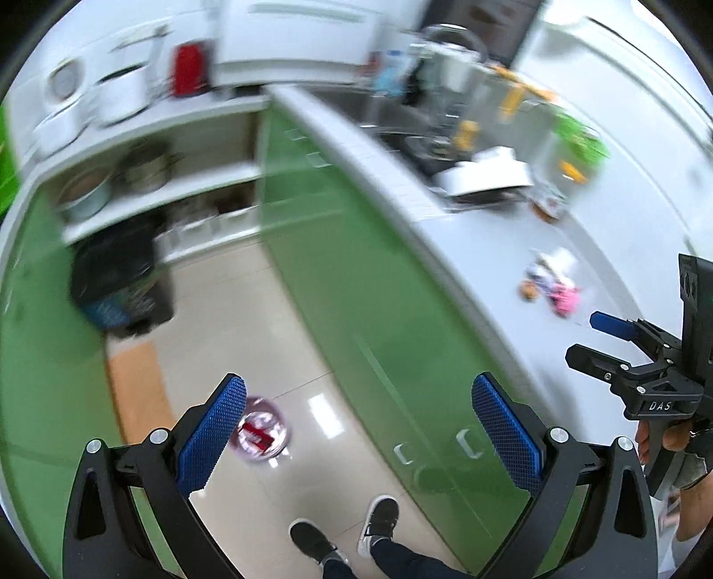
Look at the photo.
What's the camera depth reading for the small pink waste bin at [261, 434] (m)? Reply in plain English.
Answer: Maybe 0.852 m.
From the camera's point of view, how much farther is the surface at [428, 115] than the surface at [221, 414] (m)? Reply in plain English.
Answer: Around 0.700 m deeper.
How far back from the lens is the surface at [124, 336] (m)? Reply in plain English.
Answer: It's about 0.881 m away.
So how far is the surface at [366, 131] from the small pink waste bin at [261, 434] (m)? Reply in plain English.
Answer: They're about 1.008 m apart.
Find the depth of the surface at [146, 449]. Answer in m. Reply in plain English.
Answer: 0.053 m, roughly.
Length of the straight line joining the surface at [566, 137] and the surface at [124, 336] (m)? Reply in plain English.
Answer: I get 1.722 m.
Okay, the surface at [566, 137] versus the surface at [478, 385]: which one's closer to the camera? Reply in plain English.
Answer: It's the surface at [478, 385].
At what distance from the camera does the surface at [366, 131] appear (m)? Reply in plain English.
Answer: 0.585 m or so.
